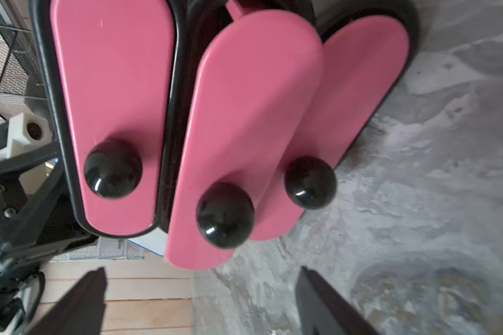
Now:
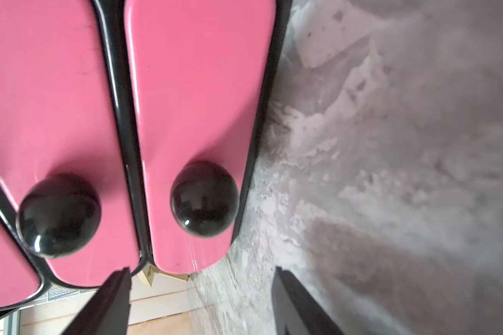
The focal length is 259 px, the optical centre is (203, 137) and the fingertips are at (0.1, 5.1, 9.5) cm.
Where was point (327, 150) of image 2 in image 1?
[420, 147]
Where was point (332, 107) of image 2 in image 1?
[430, 120]
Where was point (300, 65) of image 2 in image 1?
[405, 91]
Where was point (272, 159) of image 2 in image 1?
[360, 153]
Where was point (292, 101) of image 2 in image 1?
[392, 114]
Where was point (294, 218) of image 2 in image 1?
[376, 194]
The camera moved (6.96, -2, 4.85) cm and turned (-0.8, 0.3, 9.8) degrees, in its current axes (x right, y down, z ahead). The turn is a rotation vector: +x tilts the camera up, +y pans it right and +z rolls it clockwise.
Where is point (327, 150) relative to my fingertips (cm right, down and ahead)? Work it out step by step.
Match in image 1: (420, 147)
Lens distortion: small
Without the rotation = (420, 147) rotated by (0.8, -0.3, -9.8) degrees = (416, 107)
Shift in x = 416 - 327 = 89 px
Pixels from centre = 416 - 203 = 213 px
Depth = (focal length · move right - pixels from centre · move ahead) / shift = (259 · 6.96 - 213 · 4.85) / 89 = (1802.64 - 1033.05) / 89 = 769.59 / 89 = 8.6 cm
Right of the camera = (x - centre x) · depth / focal length = (327 - 203) · 8.6 / 259 = 4.1 cm
Down from the camera = (y - centre y) · depth / focal length = (150 - 137) · 8.6 / 259 = 0.4 cm
From the fingertips = (right, down, depth) - fingertips = (4.1, 0.4, 8.6) - (0.1, 5.1, 9.5) = (4.0, -4.7, -0.9) cm
If I closed now, would that point be between the fingertips? no
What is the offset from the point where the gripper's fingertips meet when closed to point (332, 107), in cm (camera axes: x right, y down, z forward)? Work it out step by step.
Match in image 1: (430, 120)
Lens distortion: small
Without the rotation = (430, 120) rotated by (0.8, -0.3, -9.8) degrees = (422, 78)
Shift in x = 422 - 332 = 90 px
Pixels from centre = 422 - 203 = 219 px
Depth = (focal length · move right - pixels from centre · move ahead) / shift = (259 · 6.96 - 219 · 4.85) / 90 = (1802.64 - 1062.15) / 90 = 740.49 / 90 = 8.2 cm
Right of the camera = (x - centre x) · depth / focal length = (332 - 203) · 8.2 / 259 = 4.1 cm
Down from the camera = (y - centre y) · depth / focal length = (107 - 137) · 8.2 / 259 = -0.9 cm
From the fingertips = (right, down, depth) - fingertips = (4.1, -0.9, 8.2) - (0.1, 5.1, 9.5) = (4.0, -6.0, -1.3) cm
If I closed now, would that point be between the fingertips? no
